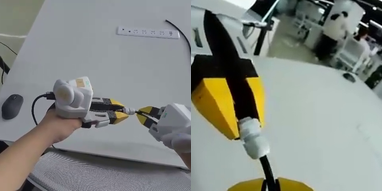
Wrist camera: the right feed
The estimated width of the gland at pixel <253, 139> is 1.5 cm.
The estimate for the length of the gland at pixel <253, 139> is 3.1 cm.
From the viewpoint of this photo, the gland at pixel <253, 139> is 10.5 cm away.
